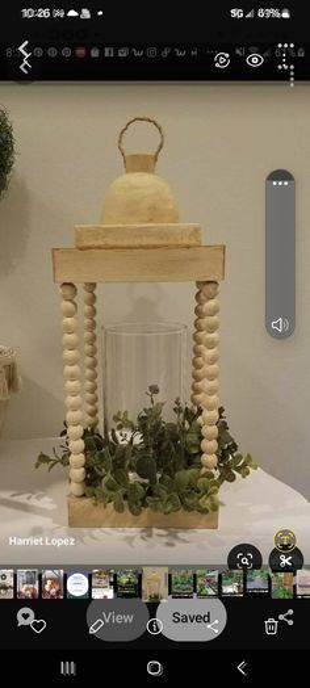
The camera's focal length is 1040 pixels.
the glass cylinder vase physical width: 10.9 cm
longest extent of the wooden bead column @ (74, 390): 24.6 cm
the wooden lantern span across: 17.1 cm
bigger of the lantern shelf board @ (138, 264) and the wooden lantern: The wooden lantern
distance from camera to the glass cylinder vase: 124.6 cm
